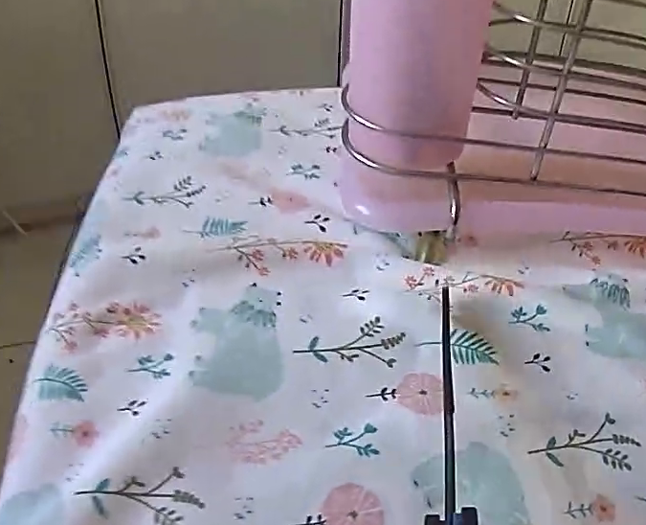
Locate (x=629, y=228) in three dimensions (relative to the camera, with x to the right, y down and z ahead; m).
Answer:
(0.145, -0.021, 0.257)

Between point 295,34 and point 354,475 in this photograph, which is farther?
point 295,34

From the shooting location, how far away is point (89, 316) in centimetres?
25.1

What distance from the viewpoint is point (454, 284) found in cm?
25.9

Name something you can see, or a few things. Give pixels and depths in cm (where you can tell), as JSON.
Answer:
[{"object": "black plastic knife", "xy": [448, 408]}, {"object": "wire utensil rack", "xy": [637, 25]}, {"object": "floral cloth", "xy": [256, 418], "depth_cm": 21.2}]

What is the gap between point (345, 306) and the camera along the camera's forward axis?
0.256 m

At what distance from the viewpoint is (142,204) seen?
12.08 inches

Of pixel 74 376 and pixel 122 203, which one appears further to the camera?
pixel 122 203

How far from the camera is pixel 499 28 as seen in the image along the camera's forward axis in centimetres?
93.9

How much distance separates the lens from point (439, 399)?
217 millimetres

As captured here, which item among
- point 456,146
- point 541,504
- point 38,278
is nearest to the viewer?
point 541,504

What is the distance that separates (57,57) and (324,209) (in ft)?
2.684

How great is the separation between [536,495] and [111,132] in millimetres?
997

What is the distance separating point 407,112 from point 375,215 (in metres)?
0.047

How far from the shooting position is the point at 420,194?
259mm

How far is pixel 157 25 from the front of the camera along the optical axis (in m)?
0.890

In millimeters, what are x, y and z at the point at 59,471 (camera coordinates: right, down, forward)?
(-101, 70, 194)

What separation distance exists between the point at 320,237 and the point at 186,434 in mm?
120
